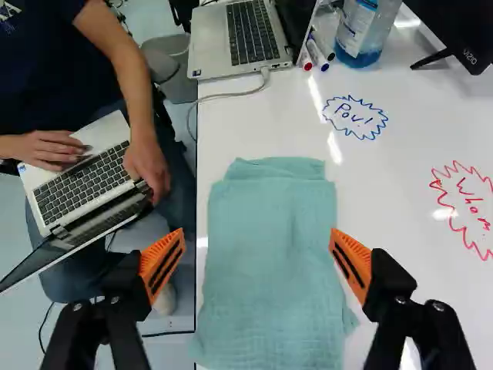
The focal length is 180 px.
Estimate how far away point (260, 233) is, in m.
0.232
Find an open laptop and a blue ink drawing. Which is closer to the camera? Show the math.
Open laptop: at (88, 181), depth ≈ 45.0 cm
Blue ink drawing: at (355, 118), depth ≈ 31.4 cm
Comparison: 31.4 < 45.0
Answer: blue ink drawing
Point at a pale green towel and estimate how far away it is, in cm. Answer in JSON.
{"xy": [269, 254], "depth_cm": 22.0}
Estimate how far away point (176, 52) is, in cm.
120.7
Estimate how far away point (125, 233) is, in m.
1.098
